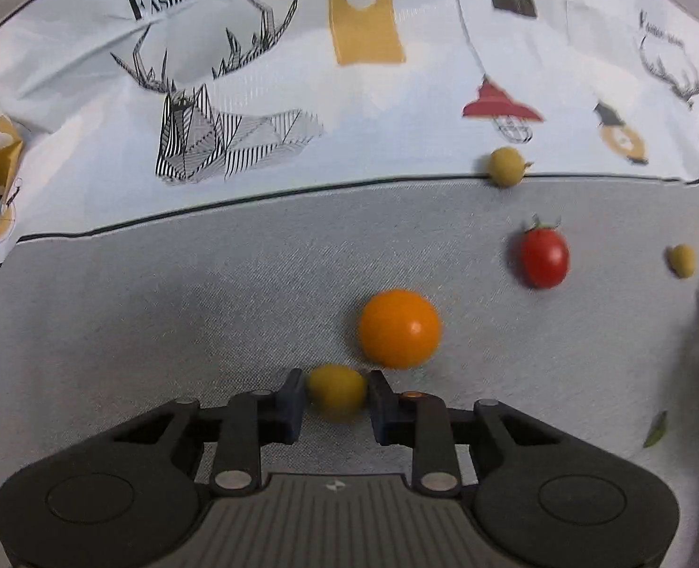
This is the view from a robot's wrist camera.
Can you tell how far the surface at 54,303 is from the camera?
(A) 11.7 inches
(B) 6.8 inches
B
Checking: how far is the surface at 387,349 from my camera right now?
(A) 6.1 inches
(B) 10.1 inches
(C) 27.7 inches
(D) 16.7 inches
A
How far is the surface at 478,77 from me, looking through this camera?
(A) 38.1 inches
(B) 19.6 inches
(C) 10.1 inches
C
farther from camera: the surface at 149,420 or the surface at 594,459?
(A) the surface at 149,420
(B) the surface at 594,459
A
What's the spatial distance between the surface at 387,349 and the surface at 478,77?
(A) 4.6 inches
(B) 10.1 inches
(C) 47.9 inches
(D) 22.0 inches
B
